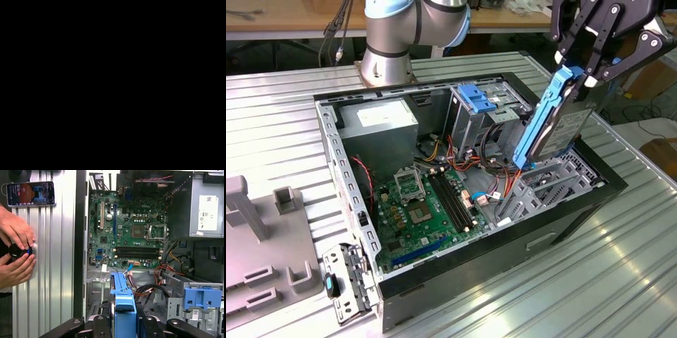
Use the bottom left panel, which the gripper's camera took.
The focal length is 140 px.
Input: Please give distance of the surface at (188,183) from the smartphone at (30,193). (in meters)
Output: That's roughly 0.471 m.
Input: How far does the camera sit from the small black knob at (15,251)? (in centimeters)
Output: About 42.9 cm.
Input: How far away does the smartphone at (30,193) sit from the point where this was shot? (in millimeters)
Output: Looks like 456 mm.
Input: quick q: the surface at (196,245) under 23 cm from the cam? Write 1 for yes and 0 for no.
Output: 0
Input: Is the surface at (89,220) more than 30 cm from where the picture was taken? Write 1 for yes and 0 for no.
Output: 1
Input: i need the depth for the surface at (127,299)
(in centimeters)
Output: 13.4 cm.
